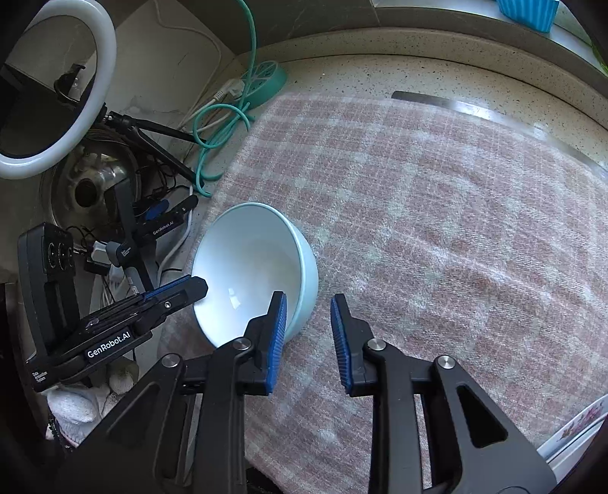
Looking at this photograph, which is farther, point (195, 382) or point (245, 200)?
point (245, 200)

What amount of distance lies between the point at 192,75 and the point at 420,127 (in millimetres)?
465

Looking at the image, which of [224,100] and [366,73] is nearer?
[366,73]

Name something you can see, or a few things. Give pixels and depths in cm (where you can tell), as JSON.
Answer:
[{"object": "cloth", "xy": [436, 236], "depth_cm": 15.3}, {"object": "bowl", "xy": [252, 269], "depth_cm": 18.9}, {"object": "ring light", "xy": [57, 91]}]

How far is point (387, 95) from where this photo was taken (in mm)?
243

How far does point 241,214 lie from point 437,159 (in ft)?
0.544

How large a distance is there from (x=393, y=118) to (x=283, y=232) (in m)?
0.158

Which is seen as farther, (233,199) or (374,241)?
(233,199)

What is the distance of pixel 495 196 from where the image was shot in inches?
5.33

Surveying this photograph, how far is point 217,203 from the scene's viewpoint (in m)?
0.269

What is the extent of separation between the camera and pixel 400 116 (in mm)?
193

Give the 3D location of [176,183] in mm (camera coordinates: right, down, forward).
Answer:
(-251, -111, 397)

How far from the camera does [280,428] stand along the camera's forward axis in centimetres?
16.6

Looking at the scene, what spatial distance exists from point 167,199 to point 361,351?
1.535 feet

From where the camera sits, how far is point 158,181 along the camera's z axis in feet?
1.474

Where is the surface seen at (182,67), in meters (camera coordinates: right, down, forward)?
(-0.257, -0.360, 0.336)

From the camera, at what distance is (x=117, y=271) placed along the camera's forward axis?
1.237 feet

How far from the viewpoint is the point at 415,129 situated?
7.17 inches
